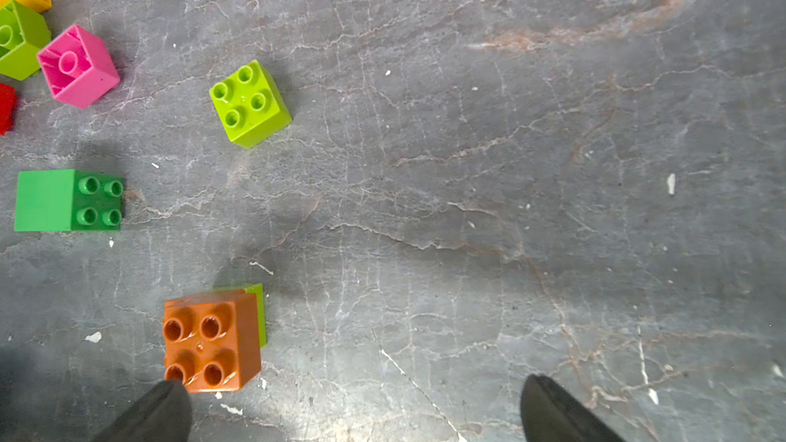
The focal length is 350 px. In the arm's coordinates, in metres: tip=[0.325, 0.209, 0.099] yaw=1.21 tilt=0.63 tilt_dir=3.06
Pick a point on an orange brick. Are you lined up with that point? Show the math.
Orange brick: pixel (209, 322)
Where the gripper would land if lowered vertically: (391, 326)
Error right in the image ≈ -0.066 m
Error up in the image ≈ 0.009 m
Image right, in the arm's axes = (cos(yaw), sin(yaw)) = (cos(1.21), sin(1.21)) = (0.353, 0.936)
Image up, in the arm's axes = (-sin(yaw), cos(yaw)) = (-0.936, 0.353)
Move = error right × image right + error up × image up = -0.066 × (0.353, 0.936) + 0.009 × (-0.936, 0.353) = (-0.032, -0.059) m
New position = tip + move = (0.325, 0.209) + (-0.032, -0.059) = (0.293, 0.150) m
Distance to move = √((-0.032)² + (-0.059)²) = 0.067 m
Lined up (within 0.02 m)? 0.067 ≥ 0.02, so no
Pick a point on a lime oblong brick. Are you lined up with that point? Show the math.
Lime oblong brick: pixel (248, 101)
Where the gripper would land if lowered vertically: (391, 326)
Error right in the image ≈ -0.073 m
Error up in the image ≈ 0.108 m
Image right, in the arm's axes = (cos(yaw), sin(yaw)) = (cos(1.21), sin(1.21)) = (0.353, 0.936)
Image up, in the arm's axes = (-sin(yaw), cos(yaw)) = (-0.936, 0.353)
Move = error right × image right + error up × image up = -0.073 × (0.353, 0.936) + 0.108 × (-0.936, 0.353) = (-0.127, -0.030) m
New position = tip + move = (0.325, 0.209) + (-0.127, -0.030) = (0.198, 0.179) m
Distance to move = √((-0.127)² + (-0.030)²) = 0.130 m
Lined up (within 0.02 m)? 0.130 ≥ 0.02, so no
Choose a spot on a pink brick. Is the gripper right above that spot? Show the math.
Pink brick: pixel (77, 64)
Where the gripper would land if lowered vertically: (391, 326)
Error right in the image ≈ -0.182 m
Error up in the image ≈ 0.137 m
Image right, in the arm's axes = (cos(yaw), sin(yaw)) = (cos(1.21), sin(1.21)) = (0.353, 0.936)
Image up, in the arm's axes = (-sin(yaw), cos(yaw)) = (-0.936, 0.353)
Move = error right × image right + error up × image up = -0.182 × (0.353, 0.936) + 0.137 × (-0.936, 0.353) = (-0.192, -0.122) m
New position = tip + move = (0.325, 0.209) + (-0.192, -0.122) = (0.133, 0.087) m
Distance to move = √((-0.192)² + (-0.122)²) = 0.227 m
Lined up (within 0.02 m)? 0.227 ≥ 0.02, so no
